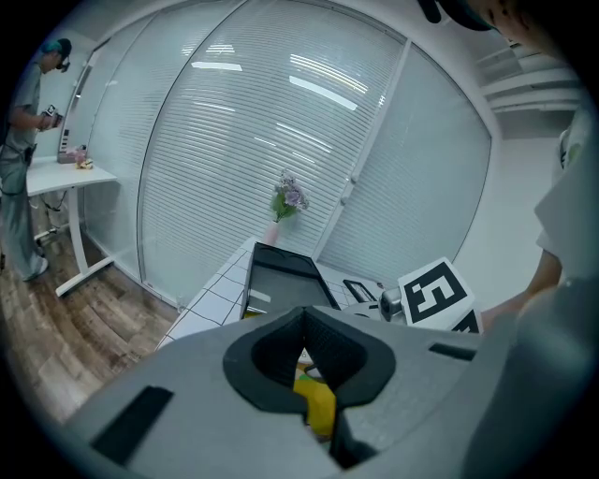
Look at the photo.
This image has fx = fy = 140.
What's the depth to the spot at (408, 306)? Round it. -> ~11cm
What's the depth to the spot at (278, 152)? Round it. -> ~55cm
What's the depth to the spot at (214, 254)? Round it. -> ~67cm
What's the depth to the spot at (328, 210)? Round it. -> ~64cm
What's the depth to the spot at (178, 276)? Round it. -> ~71cm
